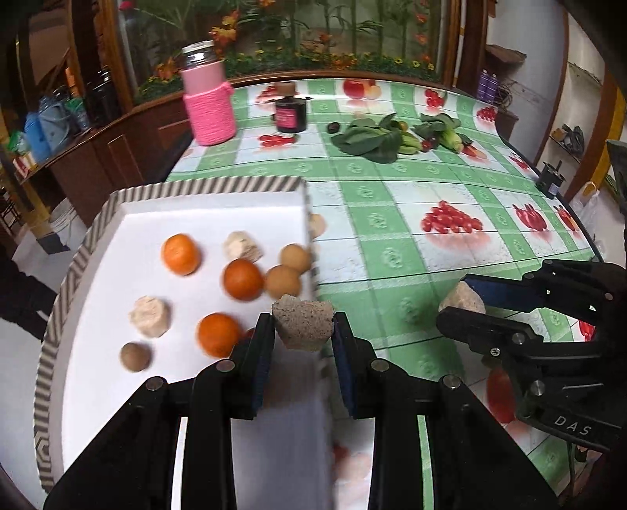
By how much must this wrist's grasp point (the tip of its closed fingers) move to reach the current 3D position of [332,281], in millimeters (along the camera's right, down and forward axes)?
(25, -15, 66)

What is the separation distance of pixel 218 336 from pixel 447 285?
0.19m

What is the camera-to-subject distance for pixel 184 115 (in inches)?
37.75

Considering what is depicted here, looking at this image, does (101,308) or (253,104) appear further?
(253,104)

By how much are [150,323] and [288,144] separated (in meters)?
0.32

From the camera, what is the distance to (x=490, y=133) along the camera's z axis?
1.487 feet

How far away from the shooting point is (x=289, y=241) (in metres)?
0.22

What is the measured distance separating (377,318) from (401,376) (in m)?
0.11

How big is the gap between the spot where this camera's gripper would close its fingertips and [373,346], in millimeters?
66

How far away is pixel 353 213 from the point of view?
0.807 ft

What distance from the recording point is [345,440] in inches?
4.68

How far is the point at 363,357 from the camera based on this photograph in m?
0.08

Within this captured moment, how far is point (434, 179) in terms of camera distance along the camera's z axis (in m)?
0.29

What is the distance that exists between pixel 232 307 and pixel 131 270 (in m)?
0.12

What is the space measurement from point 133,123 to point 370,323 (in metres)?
1.40

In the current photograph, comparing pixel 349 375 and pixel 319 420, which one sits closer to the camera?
pixel 349 375

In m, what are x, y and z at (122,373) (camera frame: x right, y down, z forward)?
(-0.138, 0.089, 0.132)

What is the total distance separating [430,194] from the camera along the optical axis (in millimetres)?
268

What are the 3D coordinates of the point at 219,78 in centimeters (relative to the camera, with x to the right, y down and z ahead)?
(-13.0, -28.2, 28.9)

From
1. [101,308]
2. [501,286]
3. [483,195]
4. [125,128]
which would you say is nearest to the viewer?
[501,286]

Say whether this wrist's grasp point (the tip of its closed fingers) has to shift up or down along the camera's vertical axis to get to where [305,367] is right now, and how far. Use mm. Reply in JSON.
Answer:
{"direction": "down", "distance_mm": 38}

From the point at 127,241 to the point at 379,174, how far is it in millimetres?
314

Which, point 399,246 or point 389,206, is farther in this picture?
point 389,206

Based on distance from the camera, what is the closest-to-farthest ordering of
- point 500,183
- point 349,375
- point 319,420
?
point 349,375 < point 319,420 < point 500,183

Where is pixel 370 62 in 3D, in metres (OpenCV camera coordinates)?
(0.361, -1.031, 0.936)

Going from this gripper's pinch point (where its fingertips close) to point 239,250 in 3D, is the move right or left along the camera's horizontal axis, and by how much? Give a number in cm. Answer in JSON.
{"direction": "left", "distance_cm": 4.8}

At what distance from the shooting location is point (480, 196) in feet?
0.89
